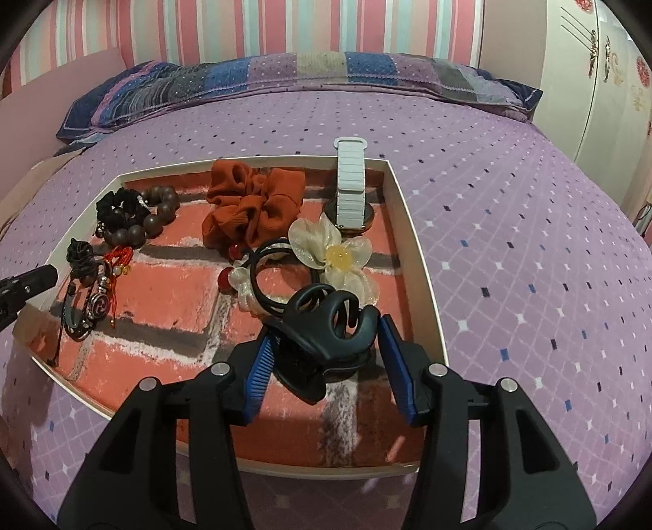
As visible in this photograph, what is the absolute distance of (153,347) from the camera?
127 millimetres

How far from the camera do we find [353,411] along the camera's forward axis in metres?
0.111

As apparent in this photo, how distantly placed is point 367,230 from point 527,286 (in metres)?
0.149

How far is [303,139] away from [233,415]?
35.7 centimetres

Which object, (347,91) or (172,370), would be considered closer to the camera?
(172,370)

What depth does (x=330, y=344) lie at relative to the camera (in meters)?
0.095

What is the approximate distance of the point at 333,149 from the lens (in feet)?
1.022

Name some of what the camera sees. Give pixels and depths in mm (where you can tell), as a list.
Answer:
- tray (420, 261): 140 mm
- white watch (350, 183): 181 mm
- orange scrunchie (257, 204): 158 mm
- cream flower hair tie (333, 253)

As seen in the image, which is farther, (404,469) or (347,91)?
(347,91)

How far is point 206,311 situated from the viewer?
0.488 feet

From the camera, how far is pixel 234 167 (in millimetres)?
183

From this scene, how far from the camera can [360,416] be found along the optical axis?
109 mm

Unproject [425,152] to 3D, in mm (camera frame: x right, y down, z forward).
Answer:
(144, -154, 319)

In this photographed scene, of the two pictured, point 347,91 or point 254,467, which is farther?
point 347,91

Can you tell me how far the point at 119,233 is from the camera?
6.93 inches

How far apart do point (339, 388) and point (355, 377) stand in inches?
0.41

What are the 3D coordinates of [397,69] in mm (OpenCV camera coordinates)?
(240, -638, 642)

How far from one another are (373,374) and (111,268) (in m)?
0.218
